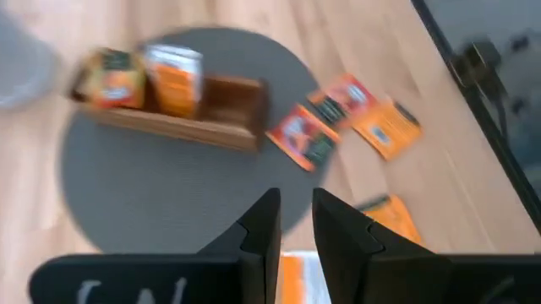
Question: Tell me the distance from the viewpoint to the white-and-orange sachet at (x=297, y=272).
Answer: 30.4 cm

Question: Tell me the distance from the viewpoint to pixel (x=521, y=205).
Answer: 32.6 cm

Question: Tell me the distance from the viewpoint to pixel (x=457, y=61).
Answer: 37.9 cm

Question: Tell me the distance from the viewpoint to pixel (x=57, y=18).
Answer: 47.3 cm

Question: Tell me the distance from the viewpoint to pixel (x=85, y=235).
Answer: 33.1 cm

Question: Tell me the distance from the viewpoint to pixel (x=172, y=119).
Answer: 33.1 cm

